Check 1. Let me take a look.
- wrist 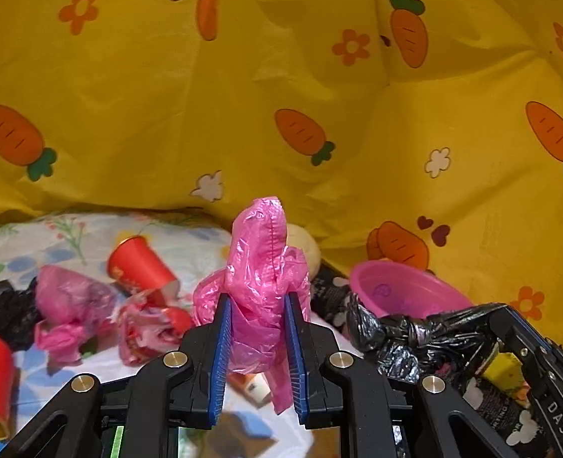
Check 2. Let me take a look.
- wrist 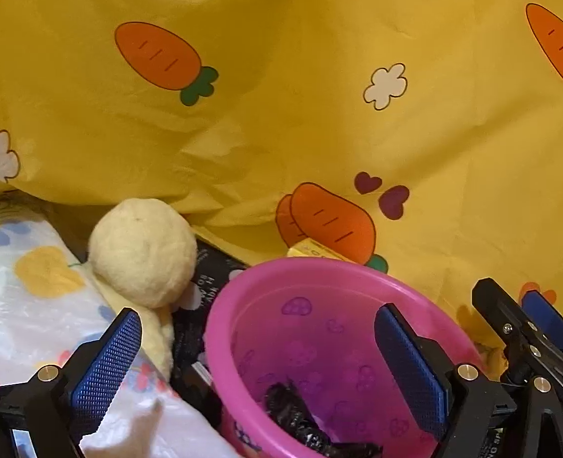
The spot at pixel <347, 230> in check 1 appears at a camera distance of 760 mm.
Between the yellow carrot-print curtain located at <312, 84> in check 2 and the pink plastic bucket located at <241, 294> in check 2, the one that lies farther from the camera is the yellow carrot-print curtain.
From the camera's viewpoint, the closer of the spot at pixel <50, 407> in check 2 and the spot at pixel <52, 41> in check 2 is the spot at pixel <50, 407> in check 2.
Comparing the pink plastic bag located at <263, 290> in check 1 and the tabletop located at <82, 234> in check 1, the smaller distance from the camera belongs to the pink plastic bag.
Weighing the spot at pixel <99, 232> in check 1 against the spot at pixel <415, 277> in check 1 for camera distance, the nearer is the spot at pixel <99, 232> in check 1.
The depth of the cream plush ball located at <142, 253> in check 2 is 315 mm.
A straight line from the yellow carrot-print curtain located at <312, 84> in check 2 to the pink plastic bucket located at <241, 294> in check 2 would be 324 mm long.
